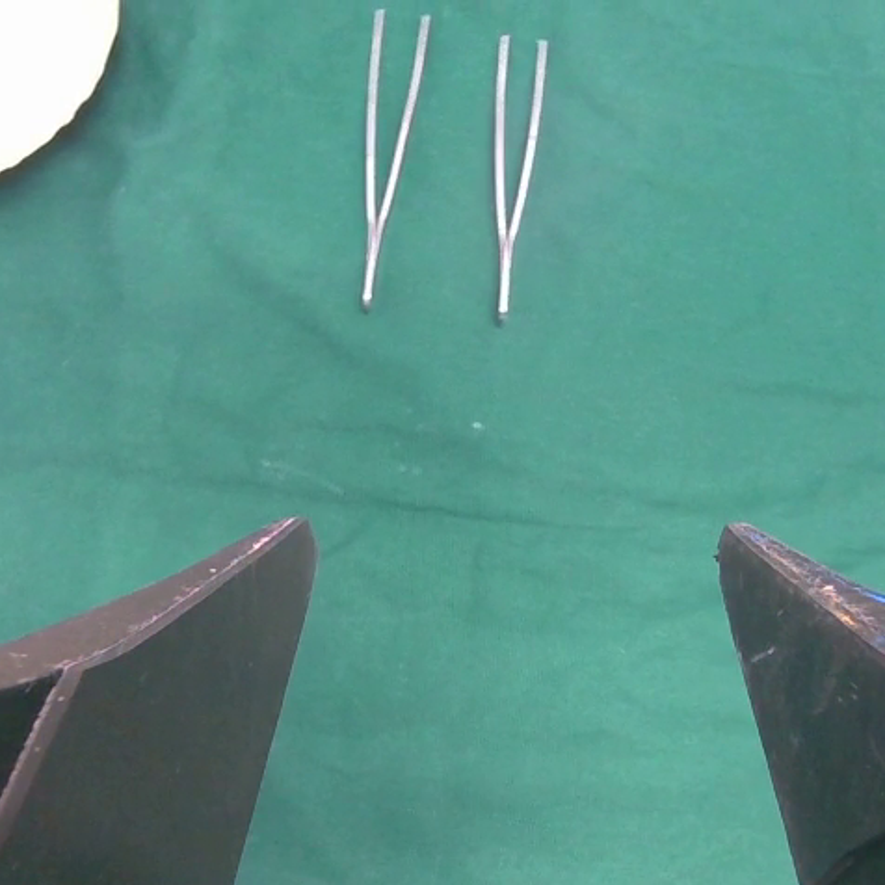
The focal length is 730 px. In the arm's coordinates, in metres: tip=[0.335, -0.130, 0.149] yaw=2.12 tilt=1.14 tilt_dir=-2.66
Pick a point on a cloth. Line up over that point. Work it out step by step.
Cloth: at (822, 233)
Spot straight below the gripper: (467, 588)
Offset right in the picture ≈ 0.151 m
Offset up in the picture ≈ 0.154 m
Picture right, in the arm's axes = (cos(yaw), sin(yaw)) = (cos(2.12), sin(2.12)) = (-0.522, 0.853)
Picture up, in the arm's axes = (-sin(yaw), cos(yaw)) = (-0.853, -0.522)
Move = offset right · picture right + offset up · picture up = 0.151 · (-0.522, 0.853) + 0.154 · (-0.853, -0.522) = (-0.210, 0.048) m
Goal = tip + move = (0.335, -0.130) + (-0.210, 0.048) = (0.125, -0.082) m
Length of the move = √((-0.210)² + 0.048²) = 0.215 m
Lined up already (within 0.02 m)? 0.215 ≥ 0.02, so no
